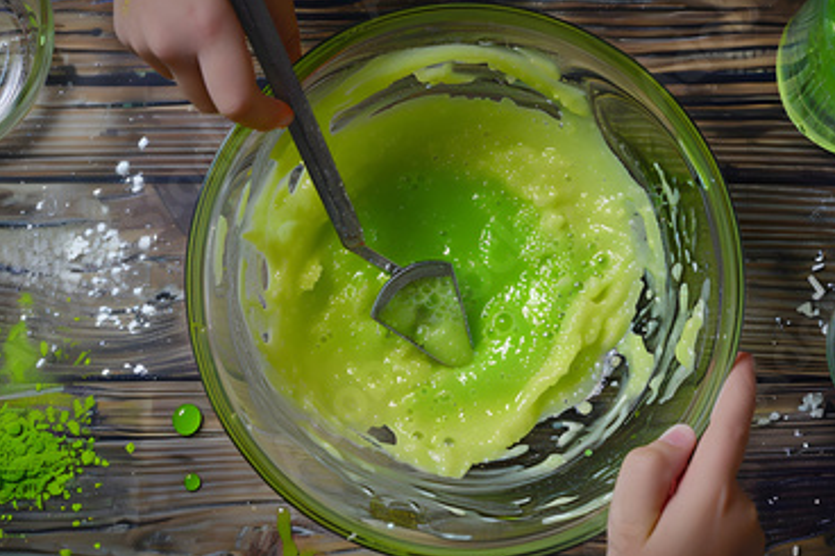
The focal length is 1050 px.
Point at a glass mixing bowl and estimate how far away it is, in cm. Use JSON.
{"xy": [563, 441], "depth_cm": 44.6}
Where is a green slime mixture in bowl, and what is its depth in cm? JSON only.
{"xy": [495, 237], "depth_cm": 44.5}
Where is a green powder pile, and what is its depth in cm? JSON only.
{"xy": [19, 452], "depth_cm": 46.5}
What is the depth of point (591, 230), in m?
0.442
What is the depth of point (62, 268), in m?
0.467
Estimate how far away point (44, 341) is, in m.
0.468
